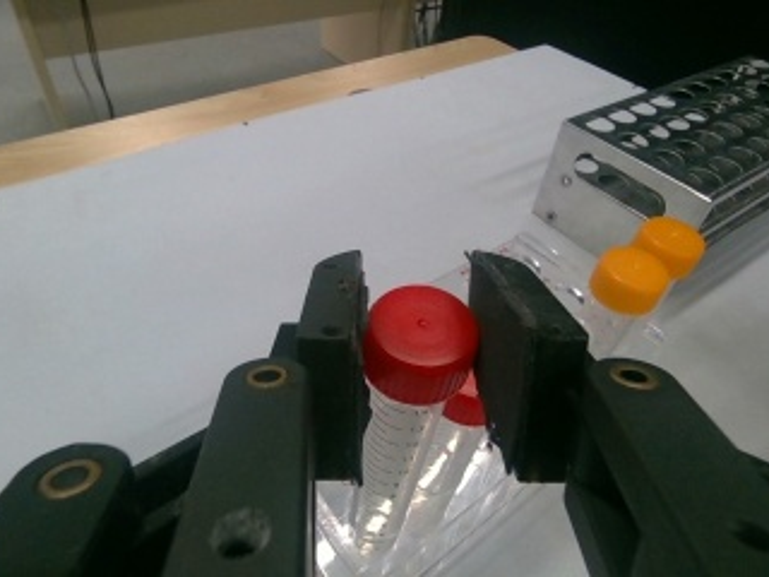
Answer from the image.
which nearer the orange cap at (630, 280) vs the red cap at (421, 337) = The red cap.
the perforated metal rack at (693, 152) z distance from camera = 12.4in.
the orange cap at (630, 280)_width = 0.8in.
